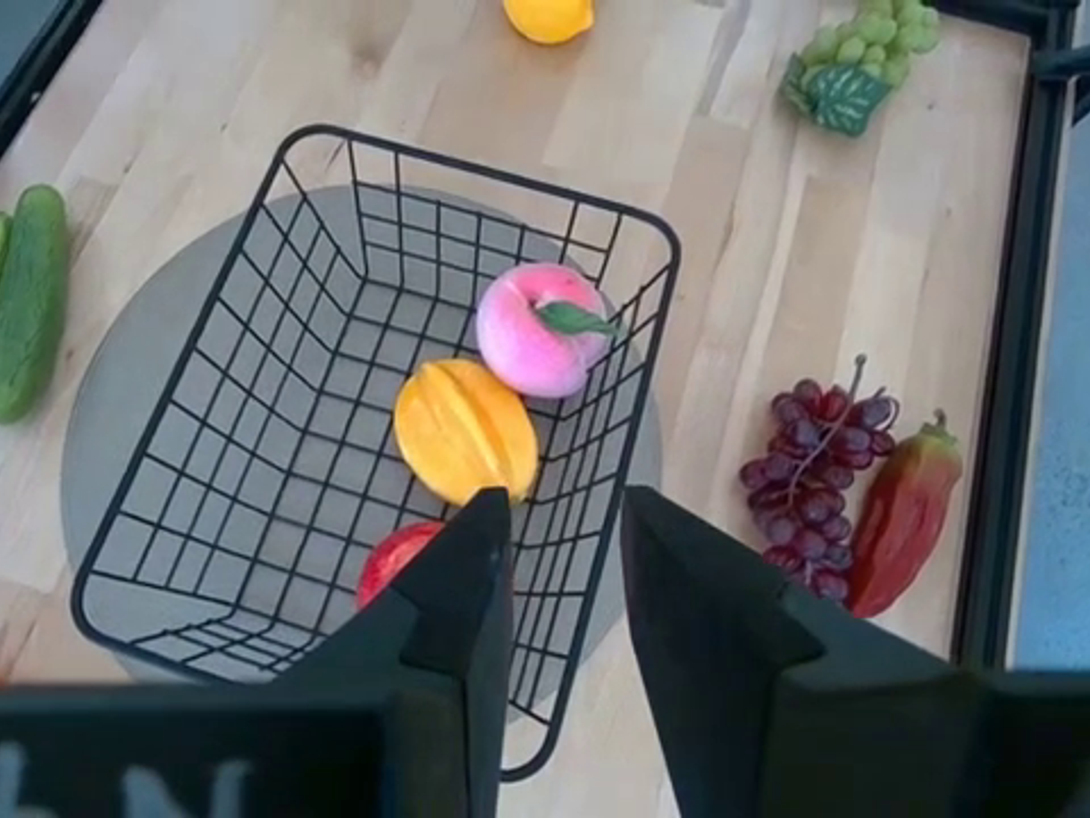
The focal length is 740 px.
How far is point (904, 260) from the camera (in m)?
0.523
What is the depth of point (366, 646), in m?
0.062
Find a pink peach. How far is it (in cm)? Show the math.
Position in the image: (539, 360)
Opposite edges: (541, 264), (541, 396)
Size in pixels = 396 - 264 = 132 px
Real size: about 7.5 cm
Distance = focal length * real size / size in pixels = 740 * 7.5 / 132 = 42.0 cm
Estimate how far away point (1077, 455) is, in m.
1.339
